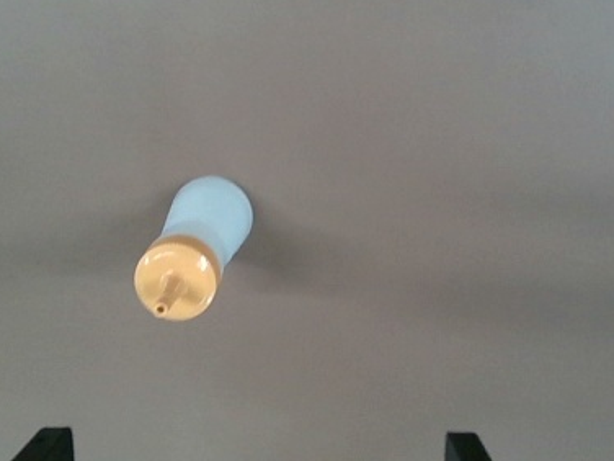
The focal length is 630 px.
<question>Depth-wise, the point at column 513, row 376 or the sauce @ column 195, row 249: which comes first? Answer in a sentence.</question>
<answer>Comparing the point at column 513, row 376 and the sauce @ column 195, row 249, the smaller distance from the camera belongs to the sauce @ column 195, row 249.</answer>
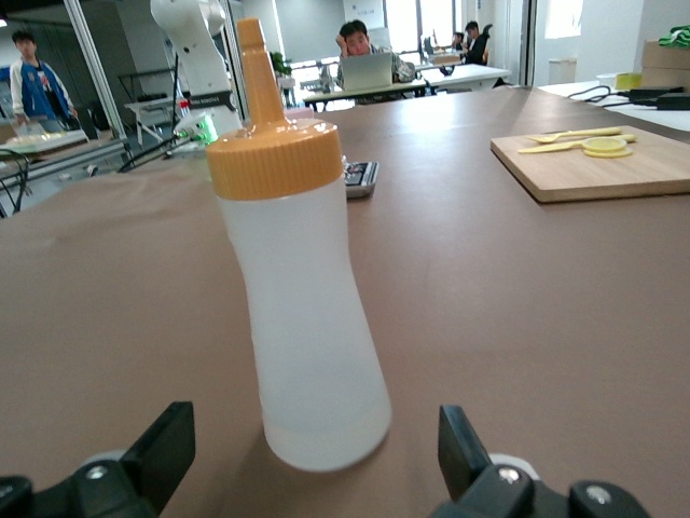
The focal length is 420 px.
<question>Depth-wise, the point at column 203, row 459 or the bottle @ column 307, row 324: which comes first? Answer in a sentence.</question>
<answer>Comparing the point at column 203, row 459 and the bottle @ column 307, row 324, the smaller distance from the camera belongs to the bottle @ column 307, row 324.</answer>
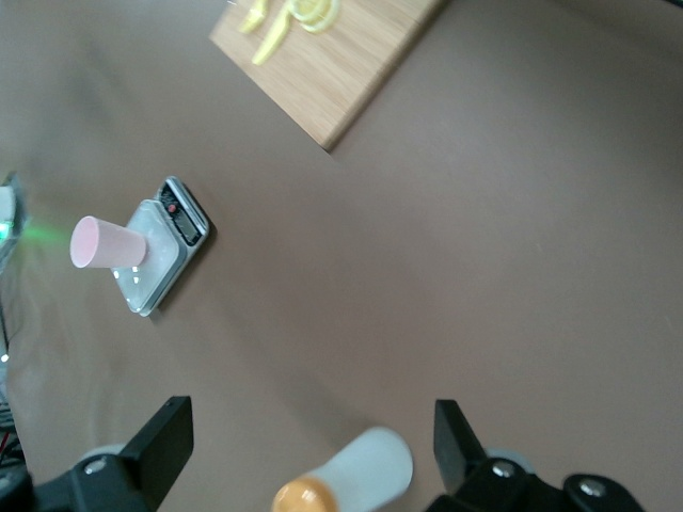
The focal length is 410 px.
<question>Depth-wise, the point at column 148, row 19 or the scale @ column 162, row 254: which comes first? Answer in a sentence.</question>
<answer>Comparing the point at column 148, row 19 and the scale @ column 162, row 254, the smaller distance from the camera belongs to the scale @ column 162, row 254.</answer>
